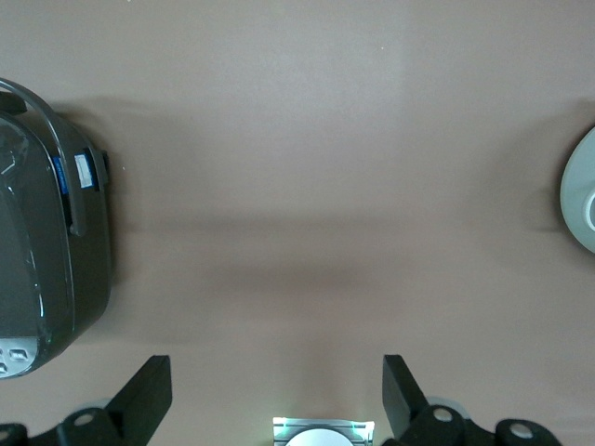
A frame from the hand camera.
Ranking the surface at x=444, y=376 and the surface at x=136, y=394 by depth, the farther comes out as the surface at x=444, y=376.
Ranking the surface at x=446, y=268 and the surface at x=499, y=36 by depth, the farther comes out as the surface at x=446, y=268.
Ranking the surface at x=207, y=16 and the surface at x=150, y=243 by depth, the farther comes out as the surface at x=150, y=243.
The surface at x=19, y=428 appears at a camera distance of 0.10 metres.
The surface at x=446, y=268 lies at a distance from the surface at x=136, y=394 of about 0.58 metres.
